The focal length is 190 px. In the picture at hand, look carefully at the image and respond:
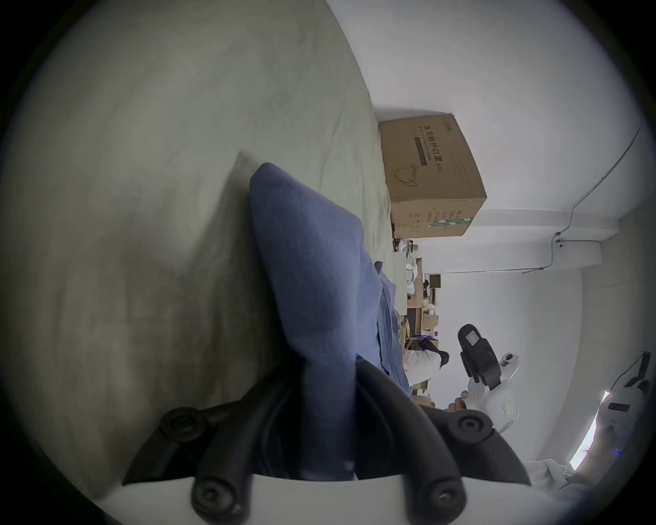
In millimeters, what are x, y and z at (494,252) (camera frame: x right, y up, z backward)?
(2770, 182, -2463)

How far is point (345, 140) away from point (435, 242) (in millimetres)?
3049

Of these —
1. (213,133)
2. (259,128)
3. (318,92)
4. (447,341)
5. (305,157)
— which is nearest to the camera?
(213,133)

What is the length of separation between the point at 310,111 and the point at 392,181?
82.8 cm

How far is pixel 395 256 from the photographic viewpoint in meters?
0.827

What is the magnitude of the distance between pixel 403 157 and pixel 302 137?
95.0 centimetres

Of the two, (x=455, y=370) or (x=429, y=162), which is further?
(x=455, y=370)

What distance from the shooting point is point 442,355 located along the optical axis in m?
1.899

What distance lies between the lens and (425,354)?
187.8cm

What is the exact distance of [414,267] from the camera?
1.256 metres

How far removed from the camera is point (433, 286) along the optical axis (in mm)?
2859

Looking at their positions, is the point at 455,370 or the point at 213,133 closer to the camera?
the point at 213,133

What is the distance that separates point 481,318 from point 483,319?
0.037 meters

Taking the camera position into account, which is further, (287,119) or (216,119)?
(287,119)

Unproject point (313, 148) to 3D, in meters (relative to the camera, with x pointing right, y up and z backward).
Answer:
(-0.013, 0.100, -0.150)

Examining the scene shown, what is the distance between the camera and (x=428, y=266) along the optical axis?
291.8 centimetres

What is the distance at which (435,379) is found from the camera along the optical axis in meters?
2.503

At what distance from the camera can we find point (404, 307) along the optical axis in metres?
0.776

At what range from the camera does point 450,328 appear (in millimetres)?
2616

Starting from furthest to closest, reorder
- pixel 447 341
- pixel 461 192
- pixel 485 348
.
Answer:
pixel 447 341 → pixel 461 192 → pixel 485 348

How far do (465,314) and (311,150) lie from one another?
3.417 meters

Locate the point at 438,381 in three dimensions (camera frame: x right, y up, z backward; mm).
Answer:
(1810, -1951, -2472)

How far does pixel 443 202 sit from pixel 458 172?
0.183 meters
